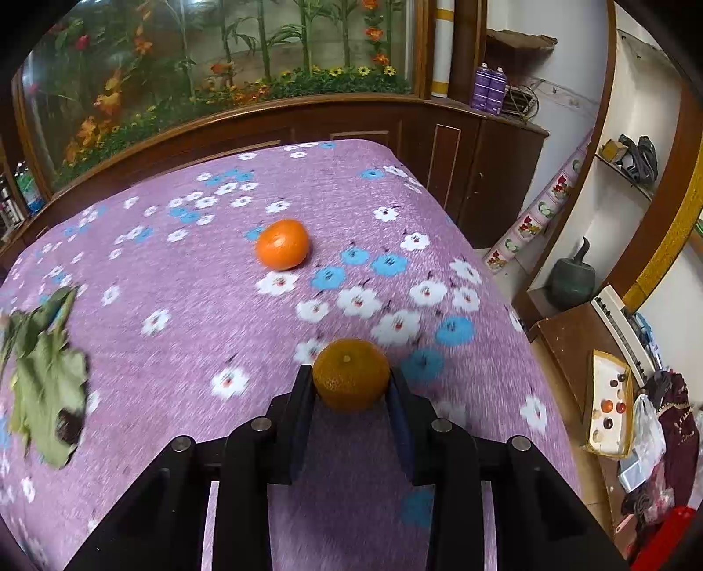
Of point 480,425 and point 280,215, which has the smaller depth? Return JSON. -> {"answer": "point 480,425"}
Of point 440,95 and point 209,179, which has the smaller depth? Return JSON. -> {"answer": "point 209,179"}
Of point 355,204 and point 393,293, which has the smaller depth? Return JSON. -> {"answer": "point 393,293"}
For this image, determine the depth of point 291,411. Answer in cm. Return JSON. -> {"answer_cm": 8.6}
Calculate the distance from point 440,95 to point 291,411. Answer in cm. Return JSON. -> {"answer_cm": 133.8}
